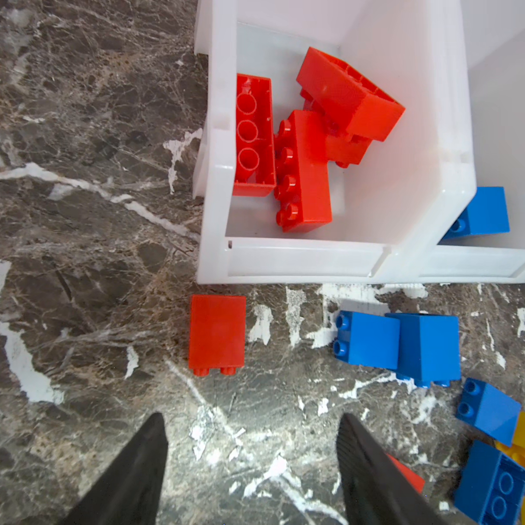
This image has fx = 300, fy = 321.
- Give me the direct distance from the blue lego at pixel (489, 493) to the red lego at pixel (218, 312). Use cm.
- approx. 22.2 cm
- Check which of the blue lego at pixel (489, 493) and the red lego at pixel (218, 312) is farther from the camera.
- the blue lego
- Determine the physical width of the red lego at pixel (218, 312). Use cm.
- approx. 3.1 cm
